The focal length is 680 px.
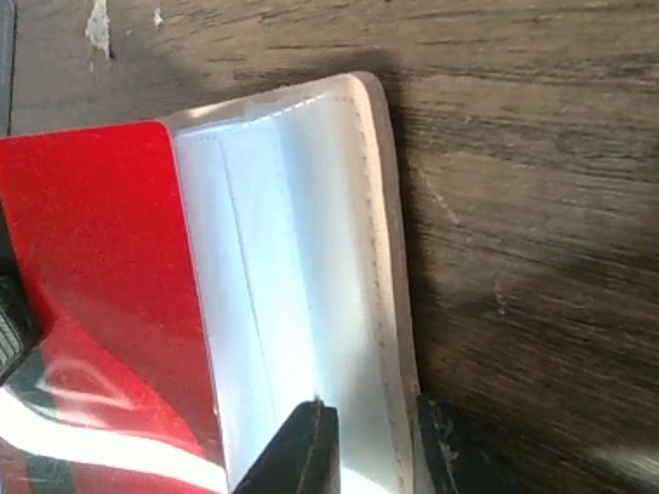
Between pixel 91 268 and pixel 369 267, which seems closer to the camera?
pixel 369 267

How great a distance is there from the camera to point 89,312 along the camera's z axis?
5.29 inches

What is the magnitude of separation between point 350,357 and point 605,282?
0.039m

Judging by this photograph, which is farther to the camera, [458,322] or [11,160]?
[11,160]

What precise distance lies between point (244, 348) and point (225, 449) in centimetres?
2.5

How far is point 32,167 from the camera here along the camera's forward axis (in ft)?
0.412

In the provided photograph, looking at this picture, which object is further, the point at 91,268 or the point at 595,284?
the point at 91,268

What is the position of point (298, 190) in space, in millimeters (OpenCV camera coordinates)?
(-4, -8, 97)

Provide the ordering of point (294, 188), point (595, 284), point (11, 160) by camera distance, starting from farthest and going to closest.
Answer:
1. point (11, 160)
2. point (294, 188)
3. point (595, 284)

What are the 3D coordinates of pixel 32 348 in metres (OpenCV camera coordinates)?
(-0.059, 0.020, 0.140)

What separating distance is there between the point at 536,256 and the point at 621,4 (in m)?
0.030

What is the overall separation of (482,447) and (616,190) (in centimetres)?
3.2

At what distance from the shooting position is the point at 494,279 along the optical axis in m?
0.086

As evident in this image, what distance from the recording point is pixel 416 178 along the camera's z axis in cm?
9.3

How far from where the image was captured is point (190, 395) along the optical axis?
130mm

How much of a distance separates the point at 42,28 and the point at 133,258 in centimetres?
10.2

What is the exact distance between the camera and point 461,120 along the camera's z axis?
0.085 metres

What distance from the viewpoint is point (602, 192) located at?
0.237 feet

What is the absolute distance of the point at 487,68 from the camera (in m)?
0.080

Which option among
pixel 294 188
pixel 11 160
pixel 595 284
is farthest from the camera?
pixel 11 160

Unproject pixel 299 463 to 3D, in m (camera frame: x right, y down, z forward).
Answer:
(-0.003, 0.023, 0.076)

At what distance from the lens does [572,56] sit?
71 mm
